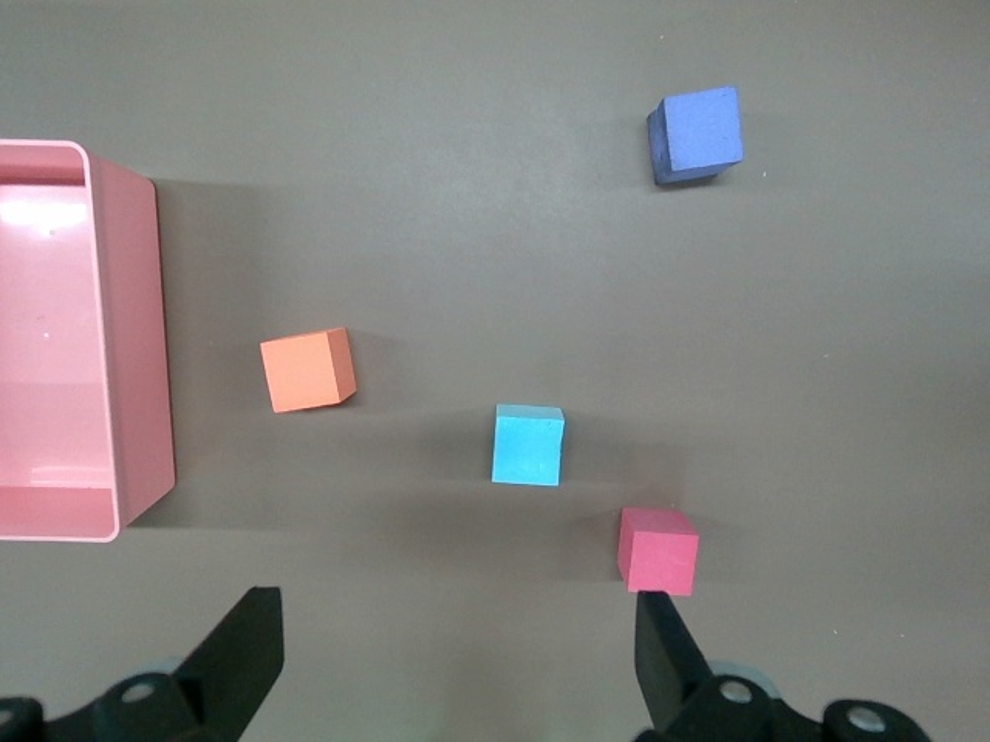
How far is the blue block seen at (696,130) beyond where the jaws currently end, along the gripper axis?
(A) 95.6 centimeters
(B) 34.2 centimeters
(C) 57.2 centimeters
(B)
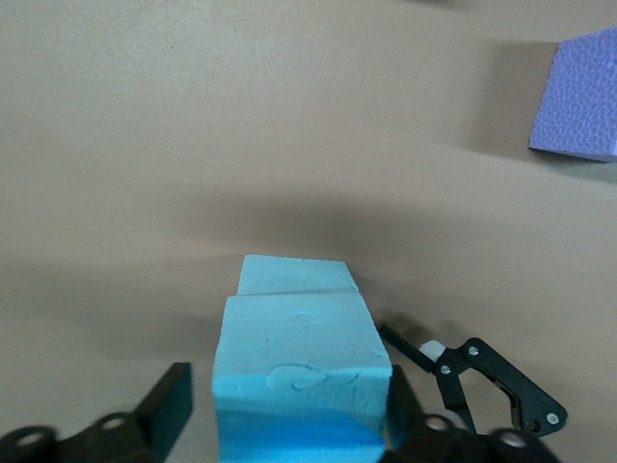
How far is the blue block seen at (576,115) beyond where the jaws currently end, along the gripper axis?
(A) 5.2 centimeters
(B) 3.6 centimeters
(B)
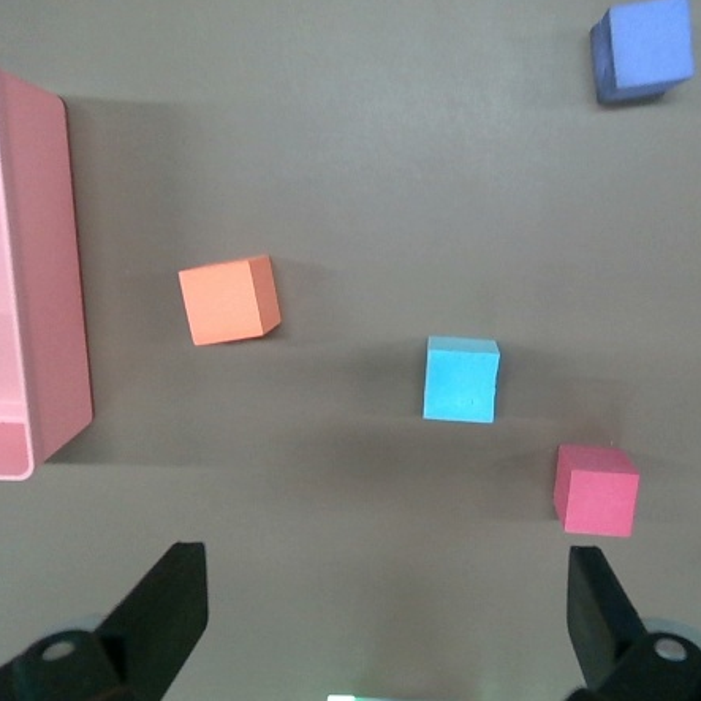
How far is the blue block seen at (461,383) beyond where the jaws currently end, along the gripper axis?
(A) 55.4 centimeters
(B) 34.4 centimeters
(B)
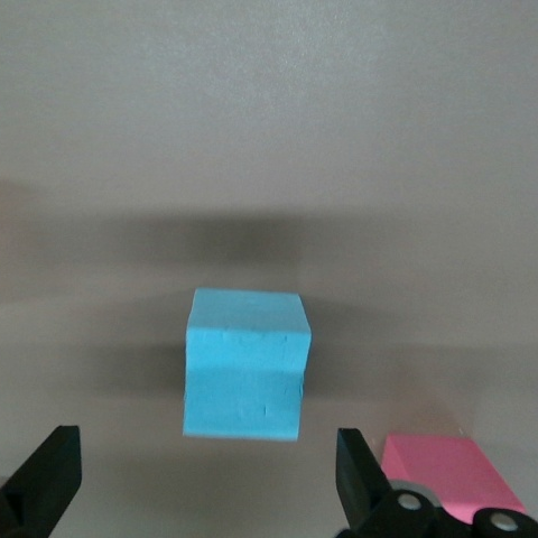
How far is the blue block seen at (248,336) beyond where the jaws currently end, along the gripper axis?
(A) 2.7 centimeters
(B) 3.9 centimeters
(B)
